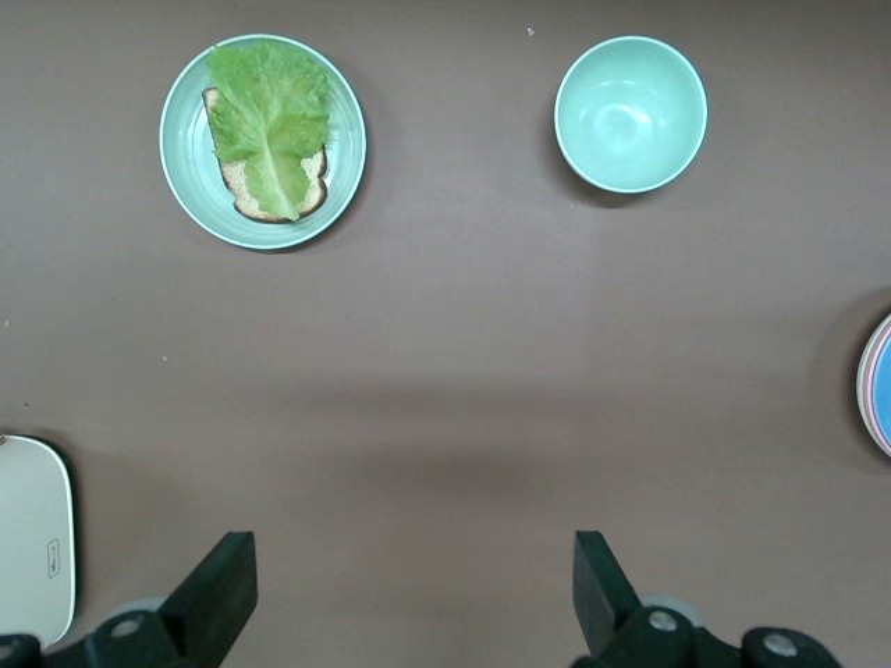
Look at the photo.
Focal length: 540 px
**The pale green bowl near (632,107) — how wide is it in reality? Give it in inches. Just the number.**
5.3

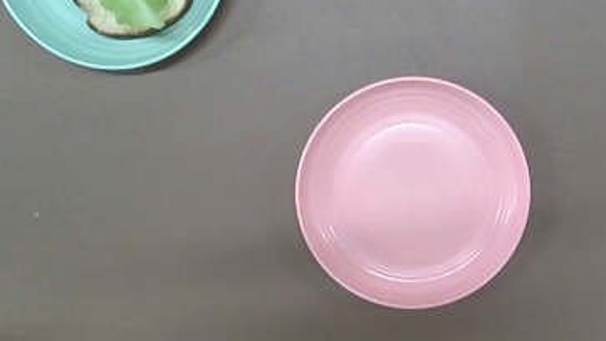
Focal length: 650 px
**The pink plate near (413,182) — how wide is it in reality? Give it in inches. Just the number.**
7.8

